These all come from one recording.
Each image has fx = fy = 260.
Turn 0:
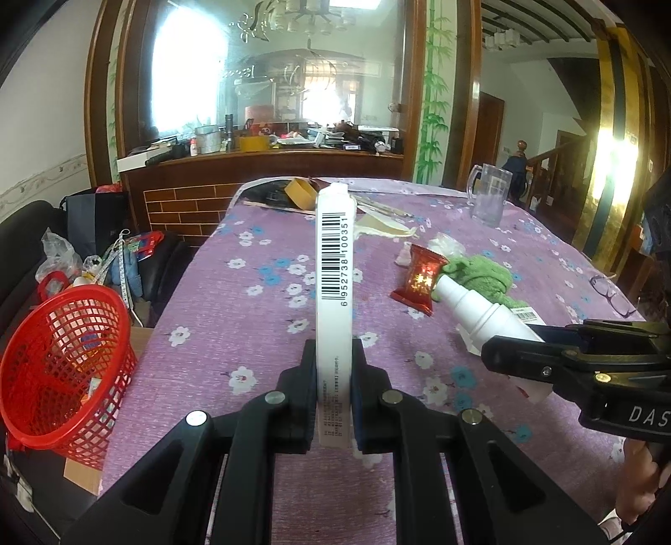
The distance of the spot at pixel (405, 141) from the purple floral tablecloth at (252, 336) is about 91 centimeters.
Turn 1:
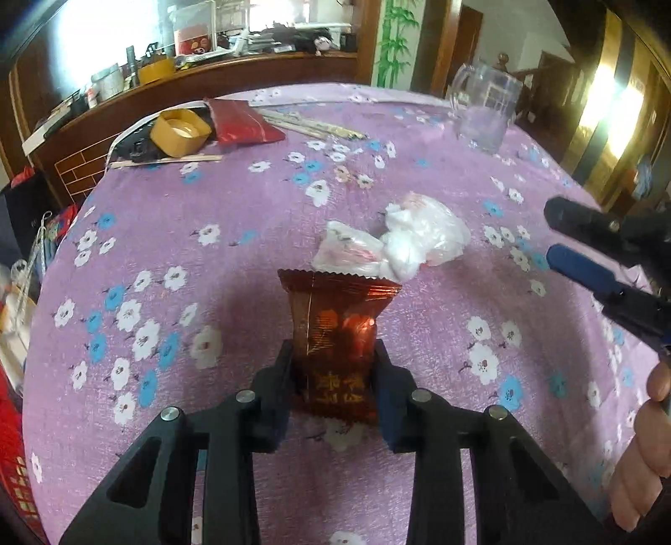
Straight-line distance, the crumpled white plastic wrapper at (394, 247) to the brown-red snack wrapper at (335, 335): 7 centimeters.
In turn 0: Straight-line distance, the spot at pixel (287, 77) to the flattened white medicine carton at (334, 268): 107 centimeters.
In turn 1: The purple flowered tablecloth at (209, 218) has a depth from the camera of 19 centimeters.
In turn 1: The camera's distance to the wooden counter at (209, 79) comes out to 44 centimeters.
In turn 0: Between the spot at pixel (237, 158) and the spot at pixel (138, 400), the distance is 84 centimeters.
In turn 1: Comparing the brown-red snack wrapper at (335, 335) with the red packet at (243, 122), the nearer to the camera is the brown-red snack wrapper.
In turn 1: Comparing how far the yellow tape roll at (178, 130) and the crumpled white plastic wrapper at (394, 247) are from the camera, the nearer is the crumpled white plastic wrapper.
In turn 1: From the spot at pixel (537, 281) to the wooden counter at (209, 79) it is 74 centimeters.
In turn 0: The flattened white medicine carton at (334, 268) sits 10 centimeters from the camera.
